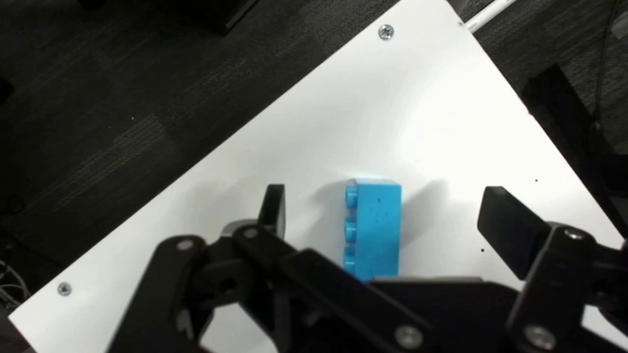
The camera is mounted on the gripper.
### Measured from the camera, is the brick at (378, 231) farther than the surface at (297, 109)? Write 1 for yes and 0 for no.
0

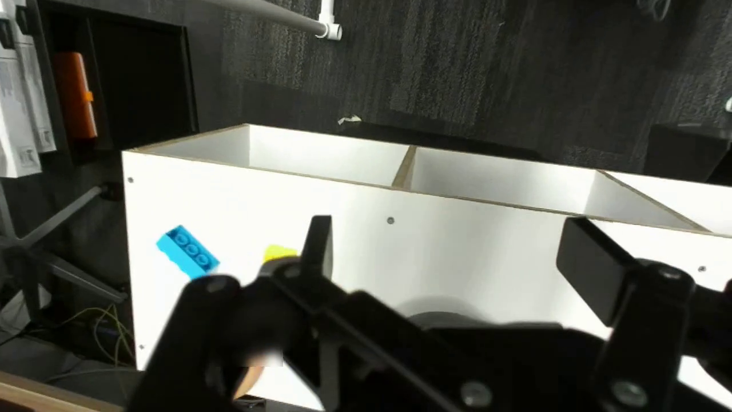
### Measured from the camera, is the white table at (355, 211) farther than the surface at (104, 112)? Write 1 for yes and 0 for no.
0

